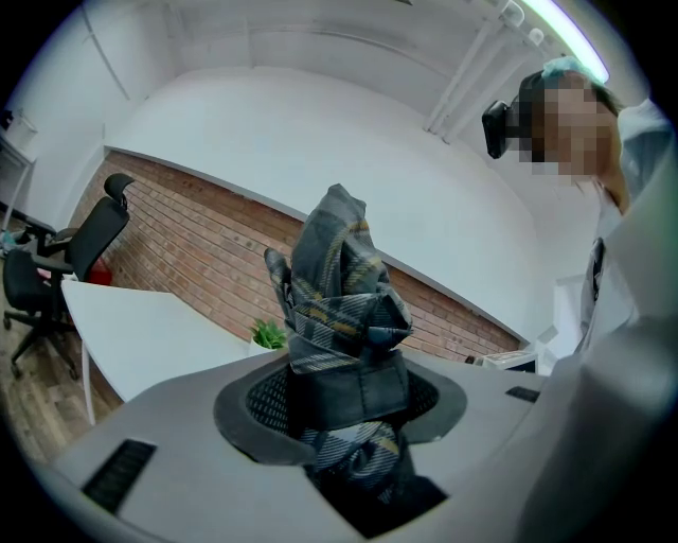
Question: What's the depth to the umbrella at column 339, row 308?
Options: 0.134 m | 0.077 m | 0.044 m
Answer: 0.077 m

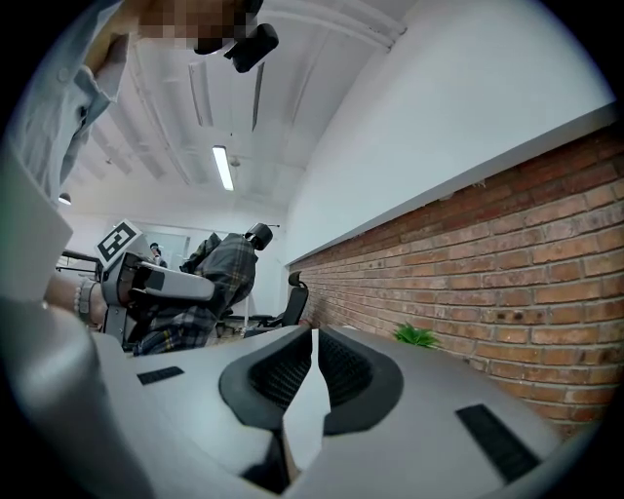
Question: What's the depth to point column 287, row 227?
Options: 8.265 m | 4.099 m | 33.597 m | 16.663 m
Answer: 4.099 m

